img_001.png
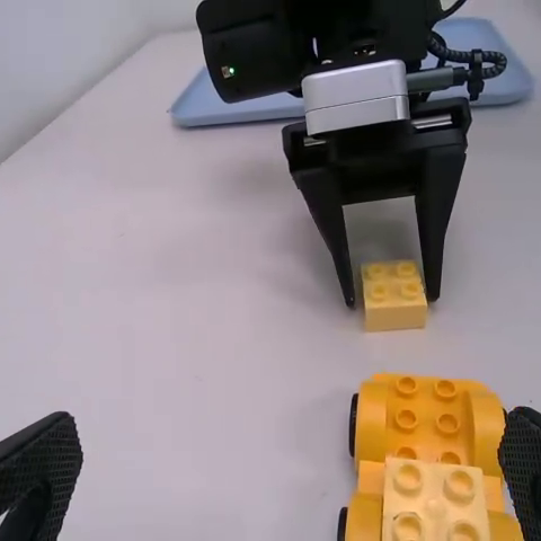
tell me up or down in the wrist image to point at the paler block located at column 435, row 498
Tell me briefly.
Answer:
Head down to aim at the paler block located at column 435, row 498.
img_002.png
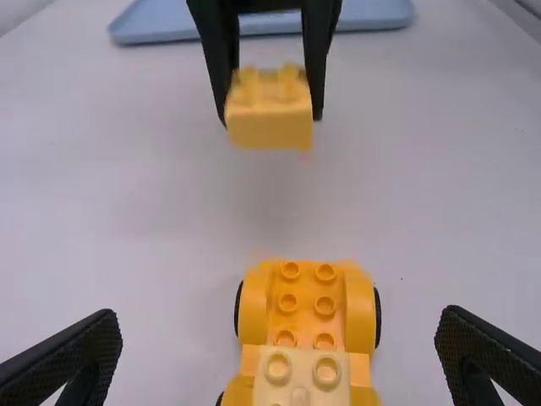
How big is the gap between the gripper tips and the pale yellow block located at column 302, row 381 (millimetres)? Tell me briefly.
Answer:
About 28 mm.
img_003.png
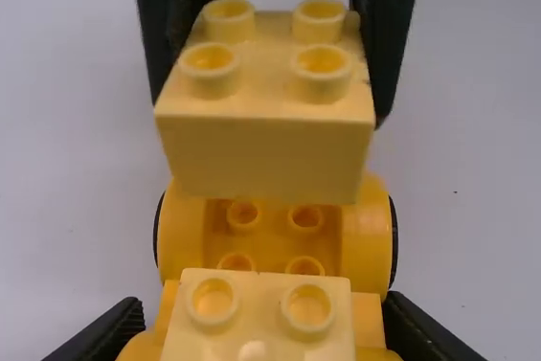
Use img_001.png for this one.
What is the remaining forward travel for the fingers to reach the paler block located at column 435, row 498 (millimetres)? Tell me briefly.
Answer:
I'd say 24 mm.
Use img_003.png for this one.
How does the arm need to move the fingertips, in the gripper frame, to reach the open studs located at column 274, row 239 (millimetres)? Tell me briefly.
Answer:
Go 3 mm right, 21 mm up and 4 mm forward.
